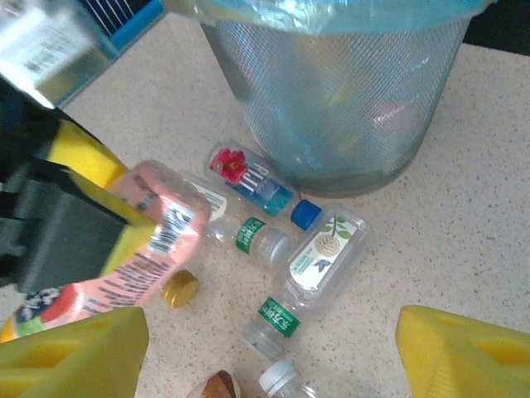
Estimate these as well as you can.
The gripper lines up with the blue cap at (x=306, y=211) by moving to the right.
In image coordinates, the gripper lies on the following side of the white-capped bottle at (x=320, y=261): left.
